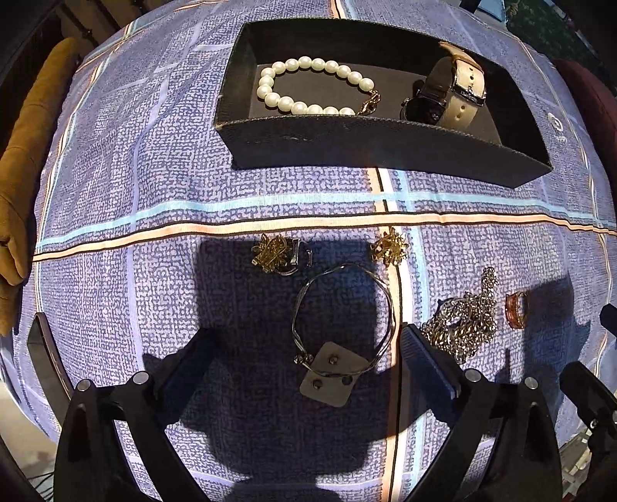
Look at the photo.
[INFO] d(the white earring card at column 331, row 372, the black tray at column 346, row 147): 4 inches
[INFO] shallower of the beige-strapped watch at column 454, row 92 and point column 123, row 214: the beige-strapped watch at column 454, row 92
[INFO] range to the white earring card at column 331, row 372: 4 inches
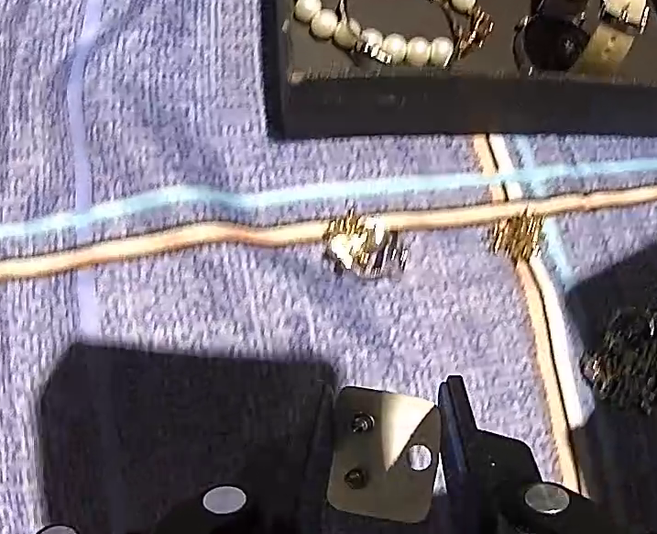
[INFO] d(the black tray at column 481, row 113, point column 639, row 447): 5 inches
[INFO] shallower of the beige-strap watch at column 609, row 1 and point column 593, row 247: the beige-strap watch at column 609, row 1
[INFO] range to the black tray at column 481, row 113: 7 inches
